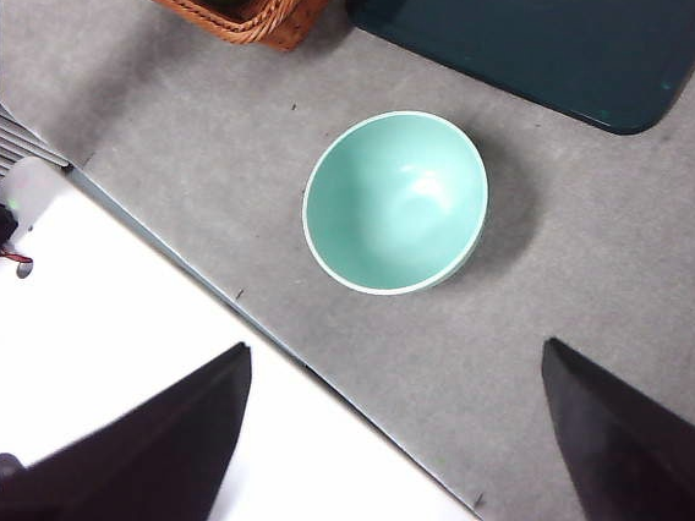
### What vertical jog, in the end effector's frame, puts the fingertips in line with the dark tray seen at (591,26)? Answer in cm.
6.2 cm up

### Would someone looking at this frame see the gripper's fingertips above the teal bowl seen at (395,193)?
no

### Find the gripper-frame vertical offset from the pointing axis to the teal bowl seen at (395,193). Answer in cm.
4.9 cm down

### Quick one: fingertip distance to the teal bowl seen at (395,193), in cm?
27.7 cm

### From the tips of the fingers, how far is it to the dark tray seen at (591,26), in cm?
34.0 cm

